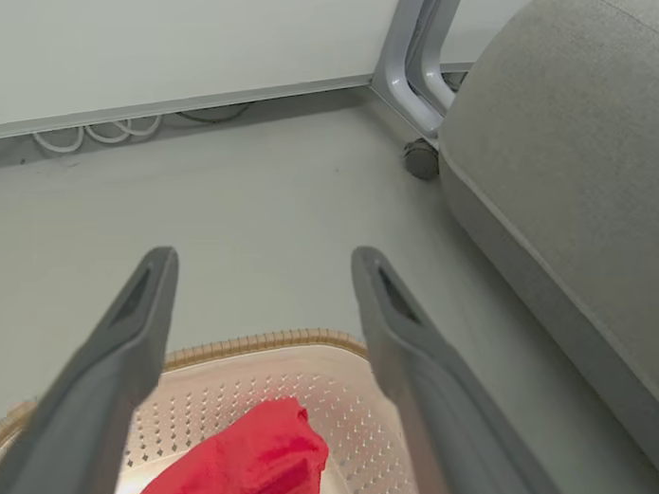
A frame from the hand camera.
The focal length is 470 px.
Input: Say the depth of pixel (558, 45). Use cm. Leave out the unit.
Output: 44.3
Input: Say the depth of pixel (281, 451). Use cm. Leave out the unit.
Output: 33.5
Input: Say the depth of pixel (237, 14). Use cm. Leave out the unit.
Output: 55.3
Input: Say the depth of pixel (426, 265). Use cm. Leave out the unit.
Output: 62.6
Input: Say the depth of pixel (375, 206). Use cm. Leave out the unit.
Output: 67.7
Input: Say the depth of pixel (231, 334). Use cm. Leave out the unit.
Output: 49.4
